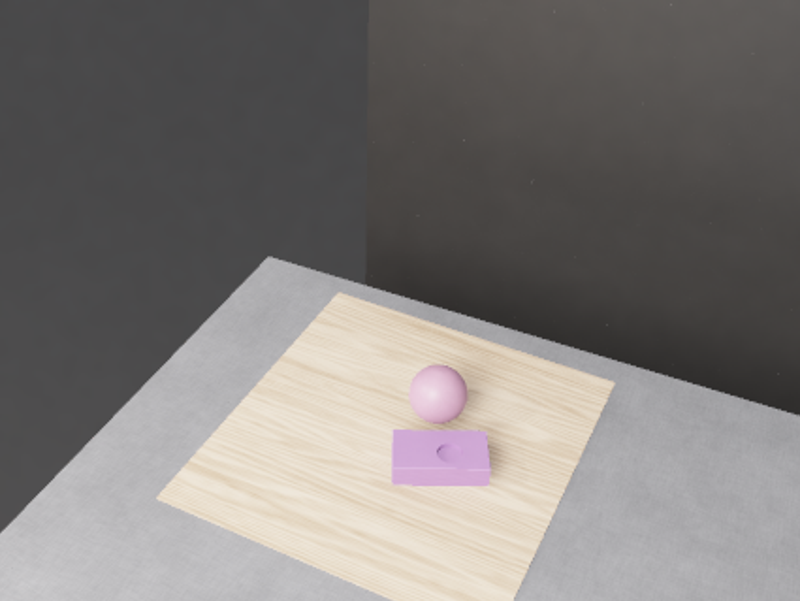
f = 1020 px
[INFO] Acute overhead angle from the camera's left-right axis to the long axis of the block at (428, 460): 1 degree
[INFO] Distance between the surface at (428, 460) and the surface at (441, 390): 6.9 cm
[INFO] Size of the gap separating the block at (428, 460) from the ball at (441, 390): 1.4 cm
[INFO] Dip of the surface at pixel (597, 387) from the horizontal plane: 2 degrees
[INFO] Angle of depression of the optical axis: 38 degrees
